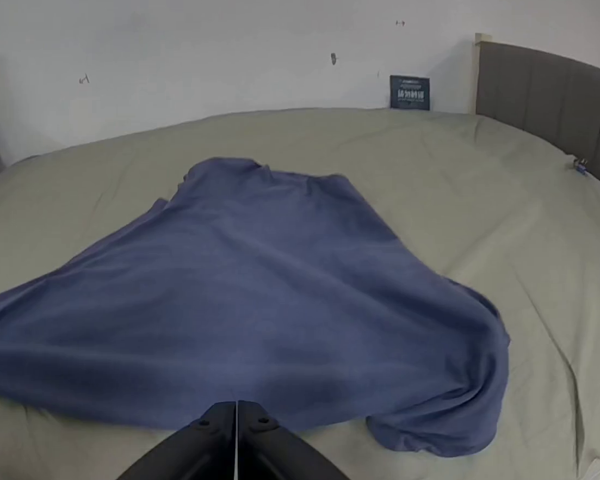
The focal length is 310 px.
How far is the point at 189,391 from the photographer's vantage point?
0.659 feet

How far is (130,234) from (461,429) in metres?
0.417

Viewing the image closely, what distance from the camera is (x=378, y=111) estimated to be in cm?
101.0

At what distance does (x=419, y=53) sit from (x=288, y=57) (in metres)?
0.516

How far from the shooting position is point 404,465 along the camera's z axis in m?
0.175

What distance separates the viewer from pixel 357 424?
203mm

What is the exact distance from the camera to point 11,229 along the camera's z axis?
445mm

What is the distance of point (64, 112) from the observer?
0.993m

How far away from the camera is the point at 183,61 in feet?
3.232

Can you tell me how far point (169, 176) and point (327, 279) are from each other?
1.373 feet

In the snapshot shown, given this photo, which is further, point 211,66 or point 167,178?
point 211,66

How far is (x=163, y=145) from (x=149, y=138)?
0.148 metres

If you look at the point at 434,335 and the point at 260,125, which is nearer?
the point at 434,335

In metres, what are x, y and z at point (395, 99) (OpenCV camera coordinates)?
(0.398, -0.561, 1.148)

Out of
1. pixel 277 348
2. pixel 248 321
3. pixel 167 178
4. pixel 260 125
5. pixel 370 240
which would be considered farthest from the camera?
pixel 260 125

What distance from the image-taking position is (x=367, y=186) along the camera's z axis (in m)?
0.491

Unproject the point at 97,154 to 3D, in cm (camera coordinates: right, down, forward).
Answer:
(-60.5, -28.2, 78.7)

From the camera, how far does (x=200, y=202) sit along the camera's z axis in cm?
42.3

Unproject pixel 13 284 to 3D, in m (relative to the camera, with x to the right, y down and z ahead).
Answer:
(-0.405, 0.054, 0.306)

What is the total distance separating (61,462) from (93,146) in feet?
3.541

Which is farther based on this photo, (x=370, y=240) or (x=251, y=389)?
(x=370, y=240)

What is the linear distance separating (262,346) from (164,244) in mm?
192

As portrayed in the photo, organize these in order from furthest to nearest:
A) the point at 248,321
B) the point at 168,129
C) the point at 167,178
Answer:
1. the point at 168,129
2. the point at 167,178
3. the point at 248,321
